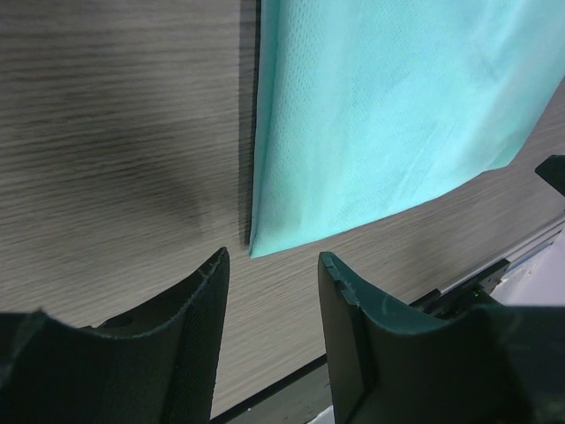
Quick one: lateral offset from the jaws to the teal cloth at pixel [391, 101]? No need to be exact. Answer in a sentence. Seen from the wrist camera, the teal cloth is offset from the fingertips by 2 inches to the right.
